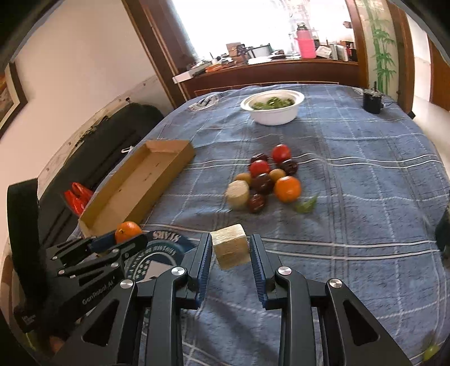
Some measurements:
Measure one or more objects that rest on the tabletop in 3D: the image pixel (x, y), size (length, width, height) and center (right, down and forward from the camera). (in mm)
1. beige cylindrical food piece: [237, 194]; [34, 28, 28]; [21, 19, 237] mm

